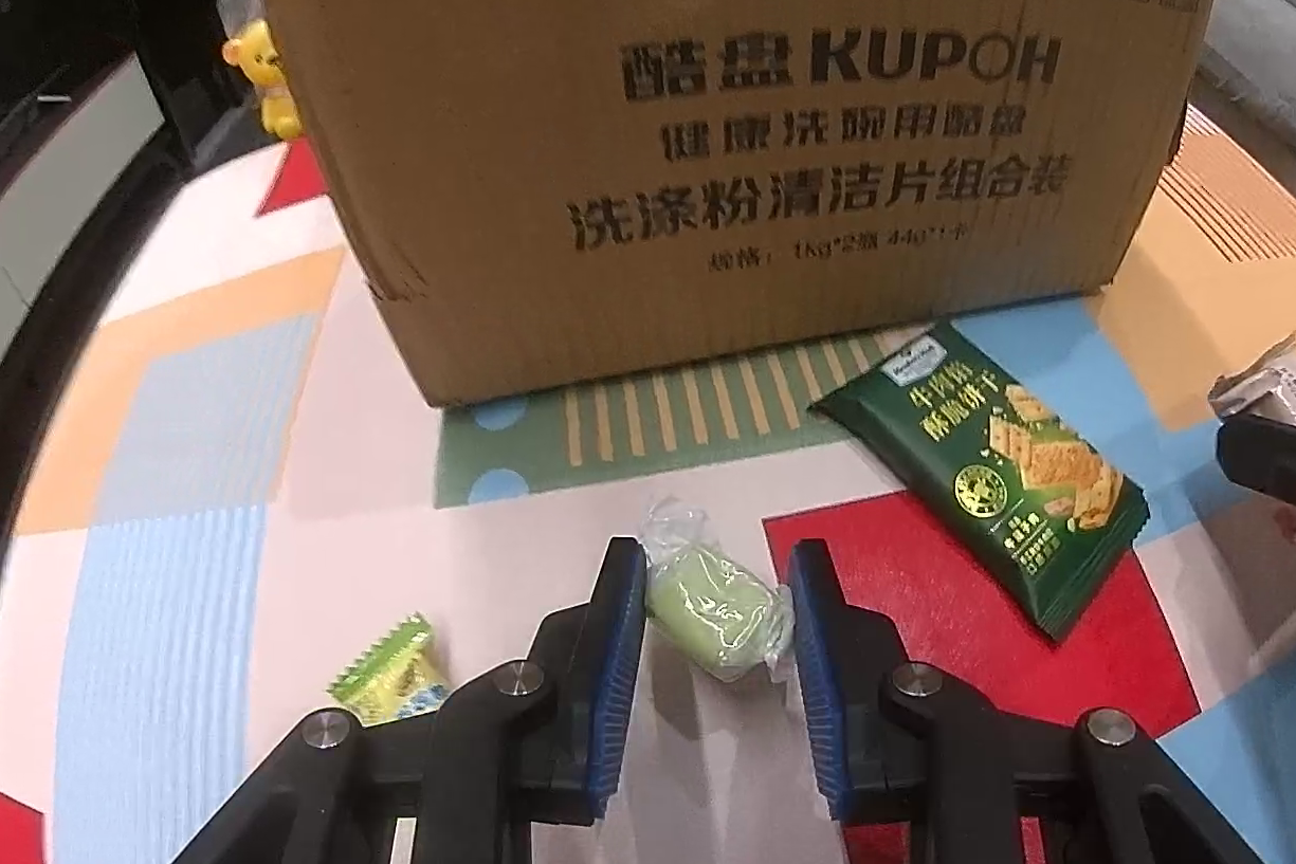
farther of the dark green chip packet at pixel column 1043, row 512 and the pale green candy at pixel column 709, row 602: dark green chip packet
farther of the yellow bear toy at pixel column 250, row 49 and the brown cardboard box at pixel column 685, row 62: yellow bear toy
